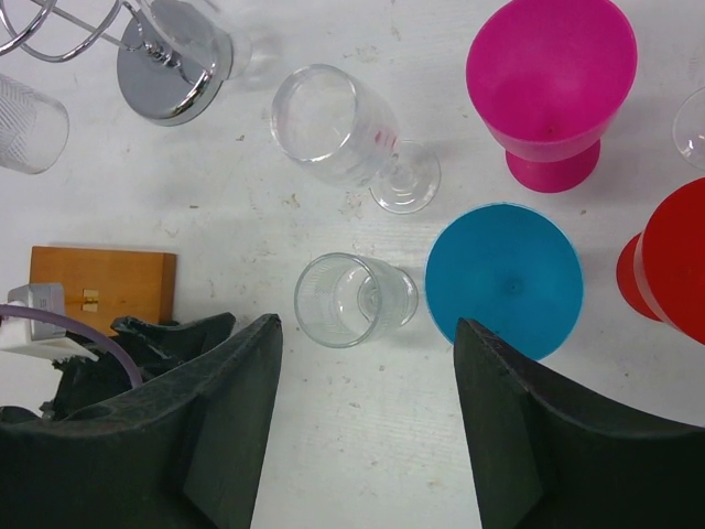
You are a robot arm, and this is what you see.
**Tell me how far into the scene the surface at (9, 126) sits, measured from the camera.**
14.3 in

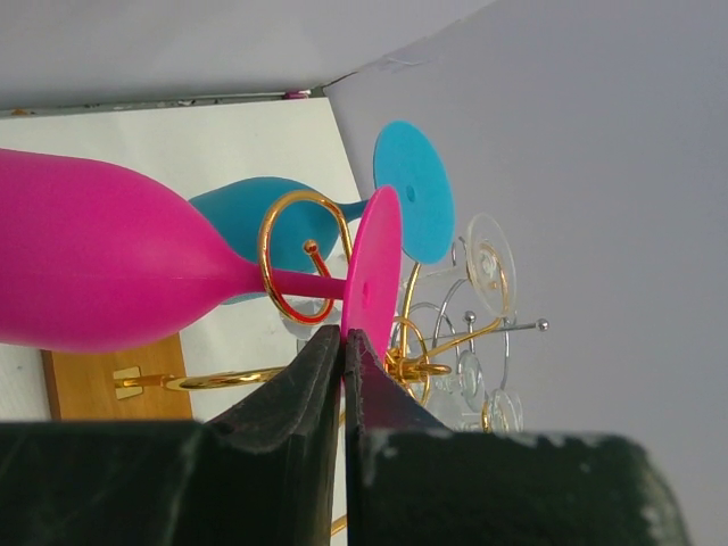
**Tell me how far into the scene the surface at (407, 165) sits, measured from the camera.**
9.8 in

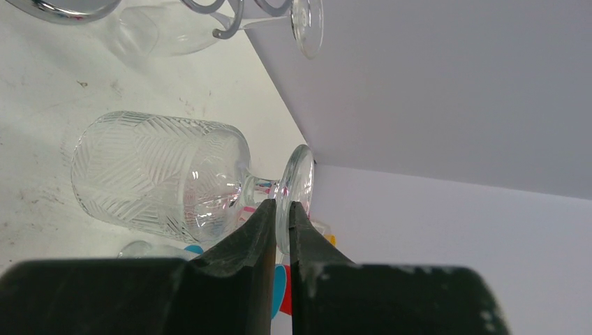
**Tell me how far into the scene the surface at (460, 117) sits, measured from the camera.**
24.6 in

